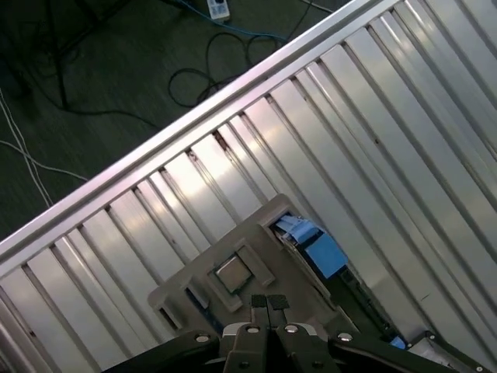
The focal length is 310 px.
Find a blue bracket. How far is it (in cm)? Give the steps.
Position in the image: (323, 250)
Edge pixels: (304, 250), (323, 230)
Apparent size = sqrt((323 - 304)^2 + (250 - 230)^2) = 28 px
Physical size ≈ 2.0 cm
Depth = focal length * physical size / apparent size = 310 * 2.0 / 28 = 22.1 cm
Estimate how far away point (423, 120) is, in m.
0.391
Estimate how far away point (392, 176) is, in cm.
38.8
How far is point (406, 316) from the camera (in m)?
0.380
